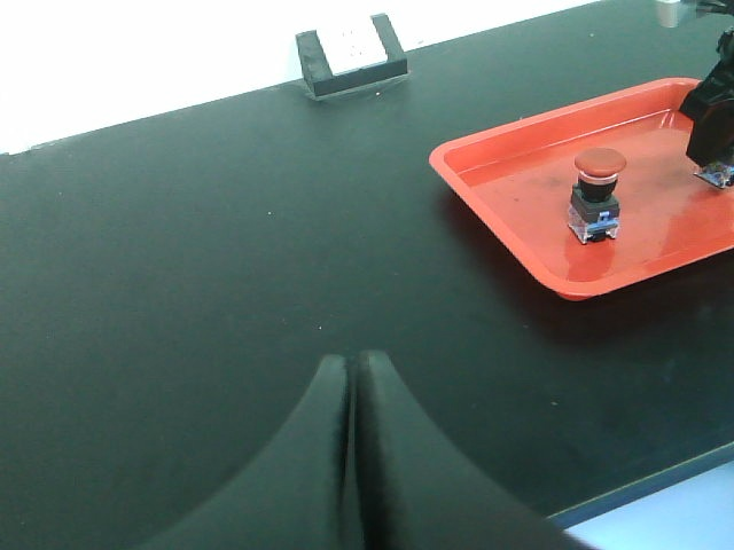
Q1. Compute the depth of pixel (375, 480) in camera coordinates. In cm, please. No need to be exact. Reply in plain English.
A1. Pixel (375, 480) sits about 9 cm away.

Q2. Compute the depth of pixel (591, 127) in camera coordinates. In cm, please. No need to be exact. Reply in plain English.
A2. Pixel (591, 127) sits about 63 cm away.

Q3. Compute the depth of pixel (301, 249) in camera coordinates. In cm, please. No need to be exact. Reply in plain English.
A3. Pixel (301, 249) sits about 55 cm away.

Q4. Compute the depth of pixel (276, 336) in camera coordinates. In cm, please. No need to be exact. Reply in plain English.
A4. Pixel (276, 336) sits about 46 cm away.

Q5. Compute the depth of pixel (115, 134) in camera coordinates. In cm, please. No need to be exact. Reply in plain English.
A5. Pixel (115, 134) sits about 83 cm away.

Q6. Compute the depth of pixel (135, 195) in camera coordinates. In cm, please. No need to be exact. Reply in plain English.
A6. Pixel (135, 195) sits about 68 cm away.

